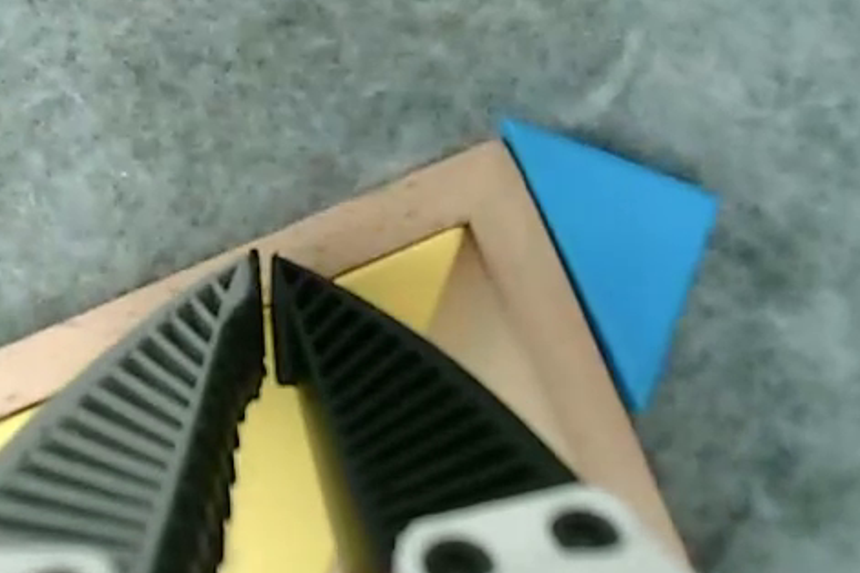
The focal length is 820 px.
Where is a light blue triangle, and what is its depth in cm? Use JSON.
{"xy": [608, 232], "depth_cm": 11.6}
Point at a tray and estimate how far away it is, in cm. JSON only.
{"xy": [371, 210], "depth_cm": 12.0}
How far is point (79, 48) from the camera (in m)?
0.13
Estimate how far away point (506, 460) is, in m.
0.09
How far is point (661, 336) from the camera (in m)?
0.12
